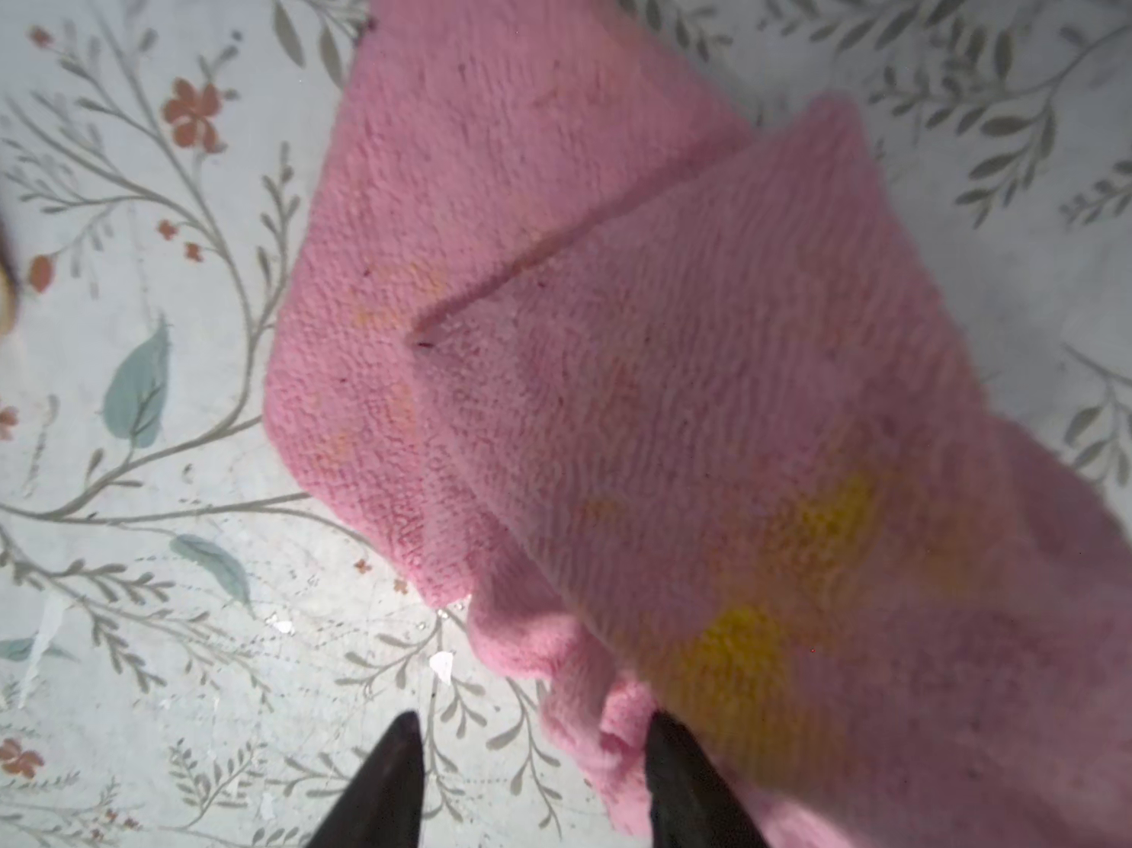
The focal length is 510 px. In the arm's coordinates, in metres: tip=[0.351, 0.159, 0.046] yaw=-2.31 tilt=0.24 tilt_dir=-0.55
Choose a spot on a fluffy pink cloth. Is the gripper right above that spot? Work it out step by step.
Fluffy pink cloth: pixel (583, 414)
Going straight down, the gripper lands at: (550, 667)
Offset right in the image ≈ 0.006 m
Offset up in the image ≈ 0.058 m
Image right, in the arm's axes = (cos(yaw), sin(yaw)) = (cos(-2.31), sin(-2.31)) = (-0.674, -0.739)
Image up, in the arm's axes = (-sin(yaw), cos(yaw)) = (0.739, -0.674)
Move = offset right × image right + offset up × image up = 0.006 × (-0.674, -0.739) + 0.058 × (0.739, -0.674) = (0.039, -0.044) m
Target = tip + move = (0.351, 0.159) + (0.039, -0.044) = (0.390, 0.115) m
Length of the move = √(0.039² + (-0.044)²) = 0.059 m
Lined up (within 0.02 m)? 0.059 ≥ 0.02, so no
